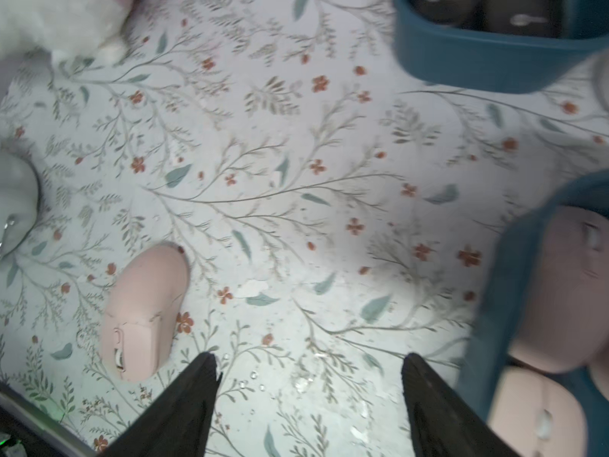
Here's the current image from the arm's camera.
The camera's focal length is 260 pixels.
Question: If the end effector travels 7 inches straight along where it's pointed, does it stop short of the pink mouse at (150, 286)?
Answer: No.

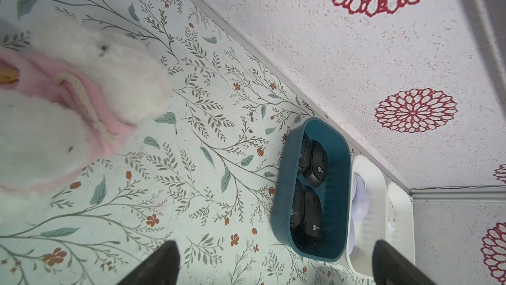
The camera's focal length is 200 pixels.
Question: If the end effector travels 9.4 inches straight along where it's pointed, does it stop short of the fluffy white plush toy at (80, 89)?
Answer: No.

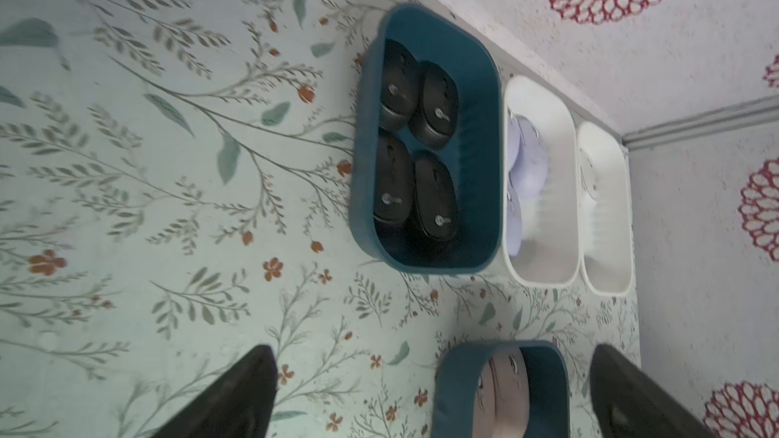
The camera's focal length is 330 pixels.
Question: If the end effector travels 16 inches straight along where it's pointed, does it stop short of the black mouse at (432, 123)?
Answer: No.

